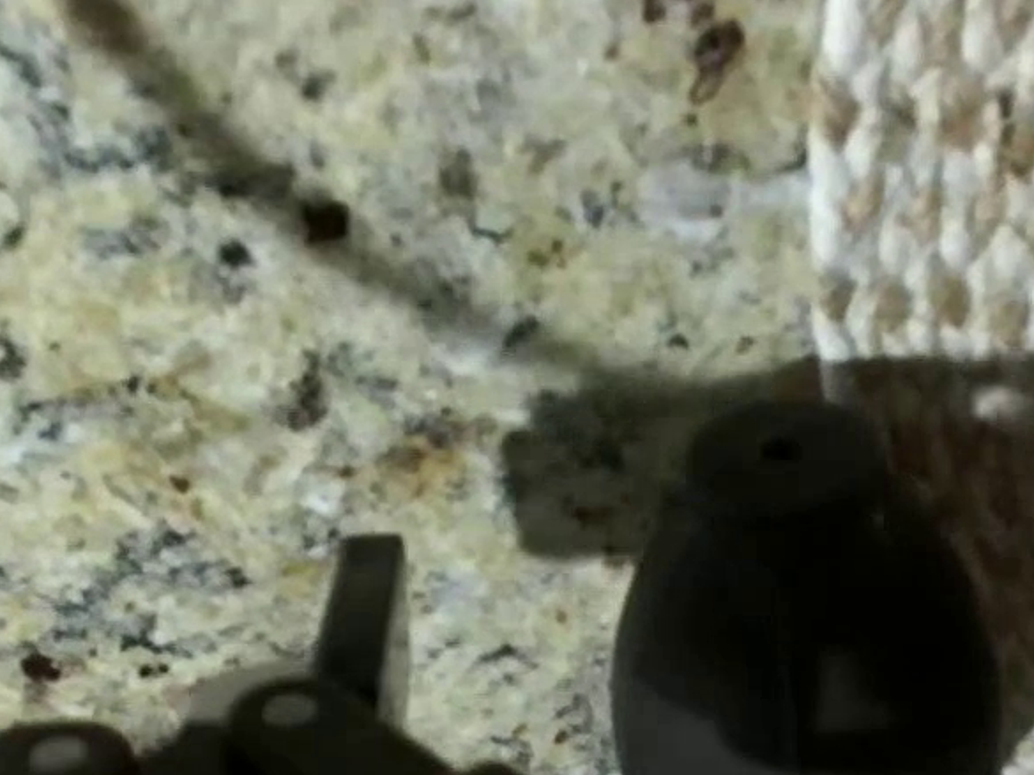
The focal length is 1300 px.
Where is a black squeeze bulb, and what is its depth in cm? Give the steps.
Position in the image: (799, 708)
Opposite edges: (615, 640), (983, 625)
Apparent span = √((983 - 615)² + (640 - 625)²) = 368 px
Real span ≈ 4.6 cm
Depth = focal length × real span / apparent span = 1300 × 4.6 / 368 = 16.2 cm
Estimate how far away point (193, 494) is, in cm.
18.1
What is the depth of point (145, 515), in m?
0.18
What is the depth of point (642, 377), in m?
0.18
